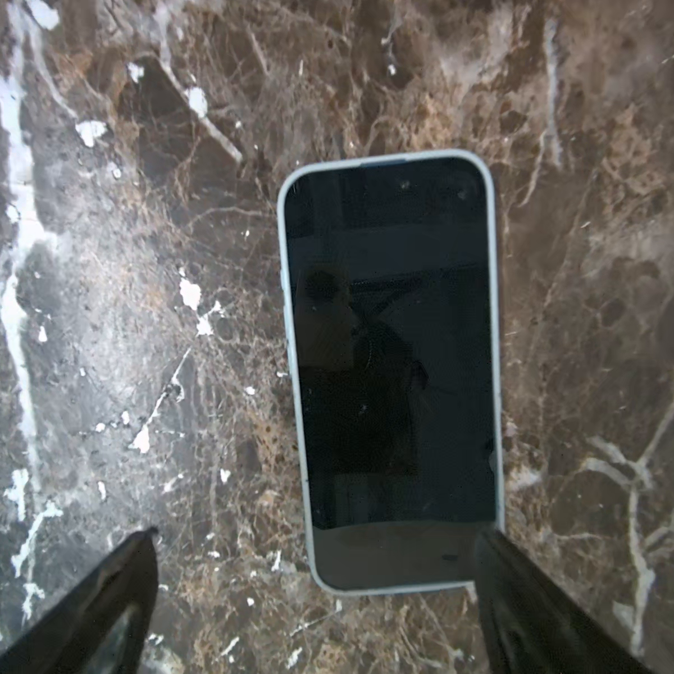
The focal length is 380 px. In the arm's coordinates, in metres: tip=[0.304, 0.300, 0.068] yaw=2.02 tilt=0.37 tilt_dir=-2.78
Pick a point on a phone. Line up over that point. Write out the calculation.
Phone: at (383, 223)
Spot straight below the gripper: (305, 460)
Error right in the picture ≈ 0.028 m
Error up in the picture ≈ 0.083 m
Picture right, in the arm's axes = (cos(yaw), sin(yaw)) = (cos(2.02), sin(2.02)) = (-0.434, 0.901)
Picture up, in the arm's axes = (-sin(yaw), cos(yaw)) = (-0.901, -0.434)
Move = error right × picture right + error up × picture up = 0.028 × (-0.434, 0.901) + 0.083 × (-0.901, -0.434) = (-0.087, -0.011) m
Goal = tip + move = (0.304, 0.300) + (-0.087, -0.011) = (0.217, 0.289) m
Distance to move = √((-0.087)² + (-0.011)²) = 0.088 m
Lined up before the move (within 0.02 m)? 0.088 ≥ 0.02, so no
